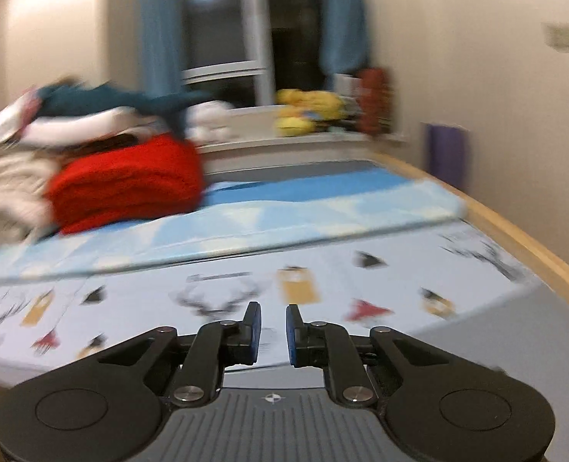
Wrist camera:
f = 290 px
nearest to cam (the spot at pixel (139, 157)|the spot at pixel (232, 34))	the spot at pixel (139, 157)
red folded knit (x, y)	(131, 181)
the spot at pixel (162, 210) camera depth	34.4 inches
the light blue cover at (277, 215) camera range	32.9 inches
